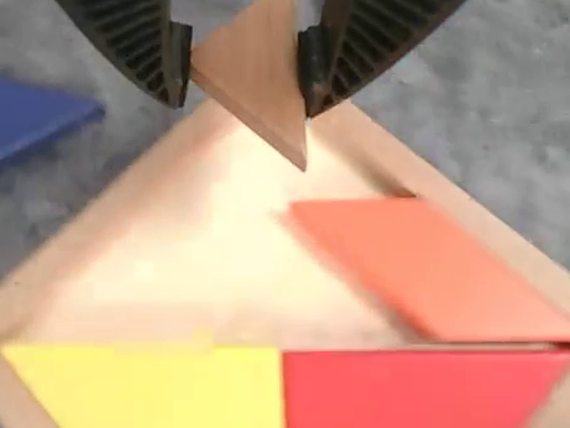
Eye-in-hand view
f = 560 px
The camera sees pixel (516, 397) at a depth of 0.14 metres.
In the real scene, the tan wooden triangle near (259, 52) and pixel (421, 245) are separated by 0.07 metres, point to point.
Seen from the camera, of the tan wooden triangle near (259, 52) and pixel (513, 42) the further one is pixel (513, 42).
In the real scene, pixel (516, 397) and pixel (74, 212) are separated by 0.13 metres, point to point.
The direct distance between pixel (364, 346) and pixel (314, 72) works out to 0.07 metres.
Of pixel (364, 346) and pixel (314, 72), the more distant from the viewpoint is pixel (364, 346).
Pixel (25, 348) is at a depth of 0.15 metres.
